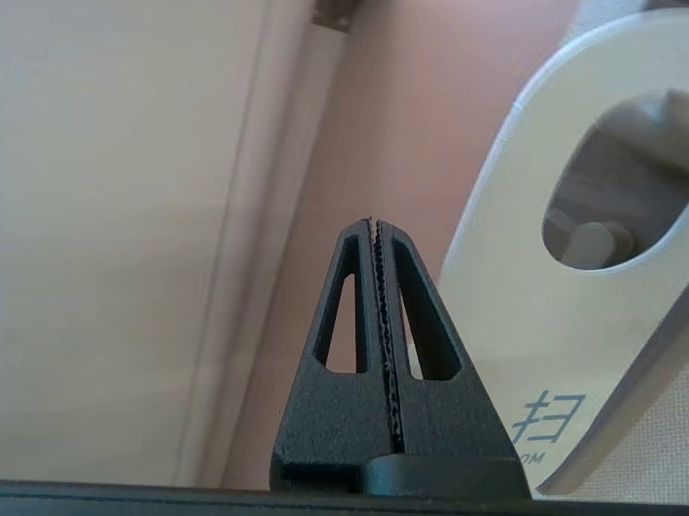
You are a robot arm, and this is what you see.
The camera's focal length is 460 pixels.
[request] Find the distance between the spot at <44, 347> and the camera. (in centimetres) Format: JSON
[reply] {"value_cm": 48.5}
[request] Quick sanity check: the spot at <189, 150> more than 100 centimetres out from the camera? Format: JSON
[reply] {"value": false}
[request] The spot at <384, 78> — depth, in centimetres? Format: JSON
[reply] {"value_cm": 46.2}
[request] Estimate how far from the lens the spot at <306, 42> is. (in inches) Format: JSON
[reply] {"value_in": 19.8}
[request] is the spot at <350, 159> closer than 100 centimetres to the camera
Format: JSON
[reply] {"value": true}
